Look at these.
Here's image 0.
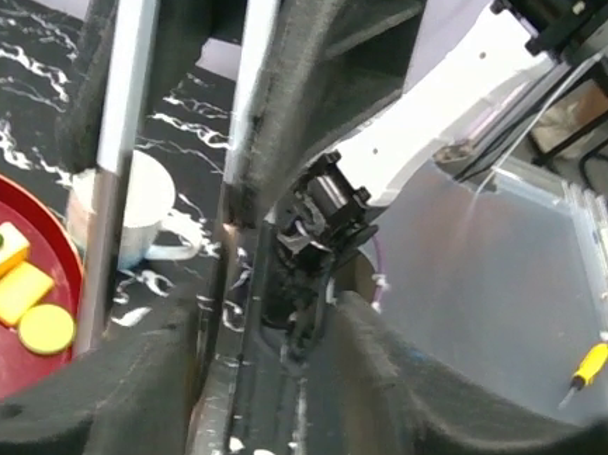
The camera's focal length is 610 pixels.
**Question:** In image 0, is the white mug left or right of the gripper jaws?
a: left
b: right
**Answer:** a

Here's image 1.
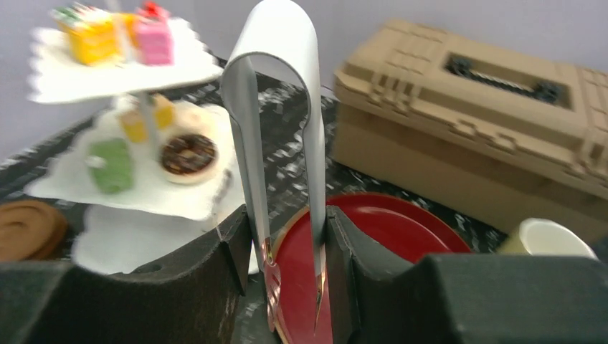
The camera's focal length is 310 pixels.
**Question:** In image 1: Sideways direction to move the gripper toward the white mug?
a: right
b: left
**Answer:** a

